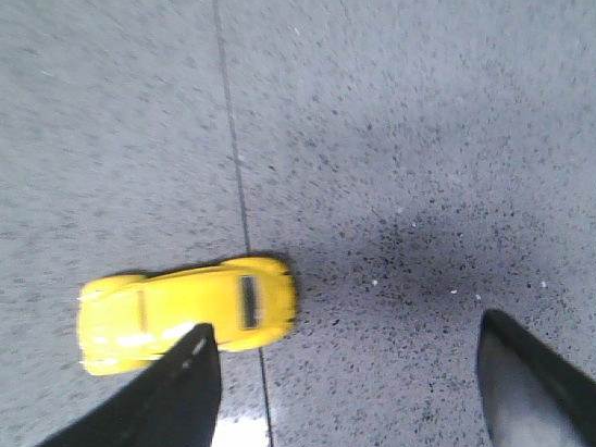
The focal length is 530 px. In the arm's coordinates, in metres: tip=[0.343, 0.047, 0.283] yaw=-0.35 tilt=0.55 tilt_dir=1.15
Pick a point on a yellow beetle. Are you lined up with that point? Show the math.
Yellow beetle: at (134, 315)
Going straight down, the gripper lands at: (343, 332)
Offset right in the image: about -0.101 m
Offset up in the image: about 0.011 m
Image right, in the arm's axes = (cos(yaw), sin(yaw)) = (cos(-0.35), sin(-0.35)) = (0.939, -0.343)
Image up, in the arm's axes = (-sin(yaw), cos(yaw)) = (0.343, 0.939)
Move = offset right * image right + offset up * image up = -0.101 * (0.939, -0.343) + 0.011 * (0.343, 0.939) = (-0.091, 0.045) m
New position = tip + move = (0.343, 0.047) + (-0.091, 0.045) = (0.252, 0.092) m
Distance to move = sqrt((-0.091)^2 + 0.045^2) = 0.102 m
Lined up (within 0.02 m)? 0.102 >= 0.02, so no
